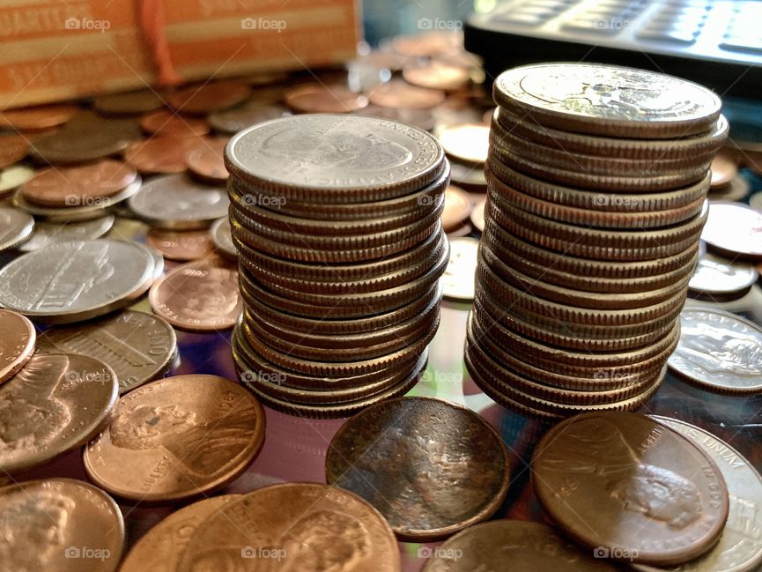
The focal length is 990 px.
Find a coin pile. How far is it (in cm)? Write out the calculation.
Location: (588, 233)
Opposite edges: (548, 415), (625, 69)
Size in the image = sqrt((625 - 548)^2 + (415 - 69)^2) = 354 px
Real size ≈ 3.6 cm
Distance = focal length * real size / size in the image = 990 * 3.6 / 354 = 10.1 cm
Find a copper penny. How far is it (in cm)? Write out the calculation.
Location: (630, 487)
Opposite edges: (535, 450), (723, 524)
Size in the image = sqrt((723 - 535)^2 + (524 - 450)^2) = 202 px
Real size ≈ 2.0 cm
Distance = focal length * real size / size in the image = 990 * 2.0 / 202 = 9.8 cm
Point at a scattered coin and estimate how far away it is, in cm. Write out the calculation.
Location: (177, 439)
Opposite edges: (85, 469), (263, 411)
Size in the image = sqrt((263 - 85)^2 + (469 - 411)^2) = 187 px
Real size ≈ 2.0 cm
Distance = focal length * real size / size in the image = 990 * 2.0 / 187 = 10.6 cm
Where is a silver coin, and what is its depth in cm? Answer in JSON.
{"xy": [727, 352], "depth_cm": 12.1}
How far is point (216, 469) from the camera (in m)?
0.101
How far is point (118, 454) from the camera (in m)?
0.103
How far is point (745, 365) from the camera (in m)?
0.119
